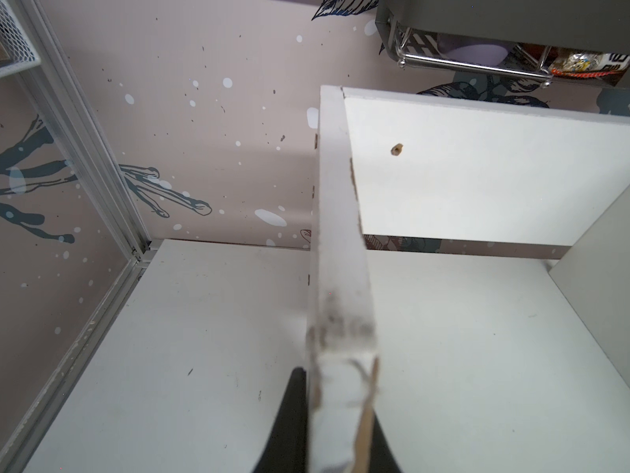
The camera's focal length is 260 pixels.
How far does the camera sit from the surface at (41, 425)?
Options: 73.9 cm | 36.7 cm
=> 36.7 cm
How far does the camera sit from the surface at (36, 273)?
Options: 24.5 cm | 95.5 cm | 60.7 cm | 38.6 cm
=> 38.6 cm
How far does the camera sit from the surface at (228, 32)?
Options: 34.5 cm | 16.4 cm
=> 34.5 cm
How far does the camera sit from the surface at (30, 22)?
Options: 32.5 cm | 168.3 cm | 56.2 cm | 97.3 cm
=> 32.5 cm
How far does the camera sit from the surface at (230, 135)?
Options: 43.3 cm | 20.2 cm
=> 43.3 cm
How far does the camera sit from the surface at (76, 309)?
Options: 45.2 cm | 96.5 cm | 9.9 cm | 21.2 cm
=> 45.2 cm
